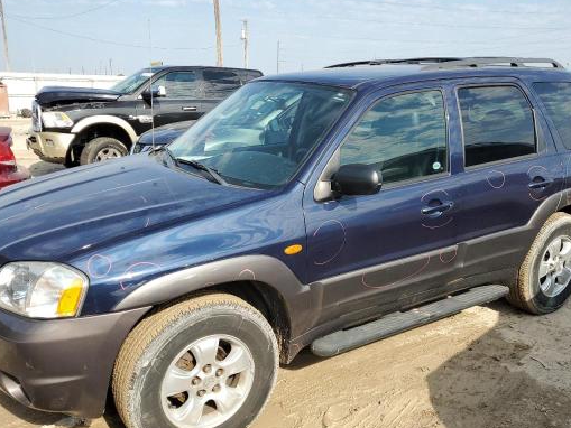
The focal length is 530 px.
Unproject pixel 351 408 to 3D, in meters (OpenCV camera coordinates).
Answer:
(0.38, 1.12, 3.05)

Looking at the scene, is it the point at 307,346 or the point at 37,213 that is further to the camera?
the point at 307,346

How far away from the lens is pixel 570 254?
4.29 metres

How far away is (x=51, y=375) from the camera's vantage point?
231 centimetres

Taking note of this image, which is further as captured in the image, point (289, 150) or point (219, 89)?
point (219, 89)

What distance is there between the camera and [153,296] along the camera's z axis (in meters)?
2.36

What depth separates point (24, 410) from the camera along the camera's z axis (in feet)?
9.94

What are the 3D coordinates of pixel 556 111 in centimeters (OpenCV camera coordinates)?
(207, -78, 404)

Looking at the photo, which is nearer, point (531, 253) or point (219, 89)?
point (531, 253)

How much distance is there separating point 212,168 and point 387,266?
118cm

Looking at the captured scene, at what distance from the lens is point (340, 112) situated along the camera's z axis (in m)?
3.06

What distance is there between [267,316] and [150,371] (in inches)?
28.8

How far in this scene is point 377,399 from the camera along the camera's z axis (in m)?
3.13

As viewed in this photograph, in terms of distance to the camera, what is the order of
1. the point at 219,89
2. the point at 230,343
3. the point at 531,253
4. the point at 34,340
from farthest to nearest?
1. the point at 219,89
2. the point at 531,253
3. the point at 230,343
4. the point at 34,340

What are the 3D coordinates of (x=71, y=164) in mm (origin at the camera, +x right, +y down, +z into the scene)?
(-3406, -793, 8570)

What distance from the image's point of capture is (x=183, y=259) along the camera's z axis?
2421 mm

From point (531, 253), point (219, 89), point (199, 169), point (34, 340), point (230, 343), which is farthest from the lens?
point (219, 89)

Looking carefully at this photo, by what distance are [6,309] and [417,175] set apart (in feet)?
7.53

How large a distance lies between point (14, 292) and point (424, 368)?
247cm

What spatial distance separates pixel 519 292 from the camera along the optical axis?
160 inches

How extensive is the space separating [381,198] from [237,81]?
24.9 feet

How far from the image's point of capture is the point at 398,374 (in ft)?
11.1

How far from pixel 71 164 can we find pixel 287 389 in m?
6.61
